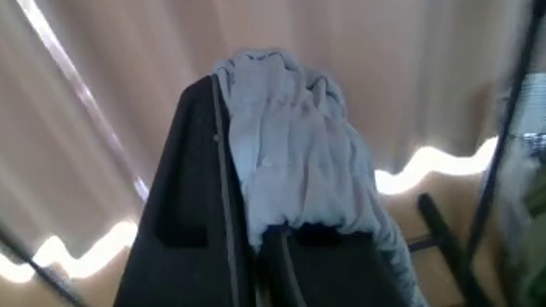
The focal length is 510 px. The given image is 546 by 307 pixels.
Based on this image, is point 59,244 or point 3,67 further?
point 59,244

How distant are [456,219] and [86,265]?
929 millimetres

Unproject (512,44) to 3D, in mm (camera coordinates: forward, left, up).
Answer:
(1070, -466, 219)

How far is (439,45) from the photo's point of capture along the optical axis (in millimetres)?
1033

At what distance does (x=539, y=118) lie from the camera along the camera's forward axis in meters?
1.00

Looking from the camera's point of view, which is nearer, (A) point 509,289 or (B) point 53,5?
(B) point 53,5

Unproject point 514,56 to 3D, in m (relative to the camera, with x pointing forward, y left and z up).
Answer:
(1.096, -0.479, 0.199)

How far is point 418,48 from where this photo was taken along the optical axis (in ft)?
3.28

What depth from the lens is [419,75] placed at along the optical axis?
3.499 feet

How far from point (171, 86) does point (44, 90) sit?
0.785ft

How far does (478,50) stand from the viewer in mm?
1070

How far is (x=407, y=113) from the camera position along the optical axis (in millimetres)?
1151

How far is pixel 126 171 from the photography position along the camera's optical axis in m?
1.10

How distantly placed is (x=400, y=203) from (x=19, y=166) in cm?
89.4

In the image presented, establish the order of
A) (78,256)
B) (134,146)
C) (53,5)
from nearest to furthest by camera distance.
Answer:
(53,5), (134,146), (78,256)

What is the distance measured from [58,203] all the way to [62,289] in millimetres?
359

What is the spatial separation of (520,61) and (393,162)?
0.62 m

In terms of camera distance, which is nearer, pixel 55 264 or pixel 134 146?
pixel 134 146

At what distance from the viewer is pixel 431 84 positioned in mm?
1115

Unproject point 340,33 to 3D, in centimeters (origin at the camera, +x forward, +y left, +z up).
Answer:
(97.9, -12.4, 23.0)

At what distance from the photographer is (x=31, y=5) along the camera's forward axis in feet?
2.35

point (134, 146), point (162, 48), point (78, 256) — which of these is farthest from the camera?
point (78, 256)

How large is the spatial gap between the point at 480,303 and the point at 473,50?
0.52 m
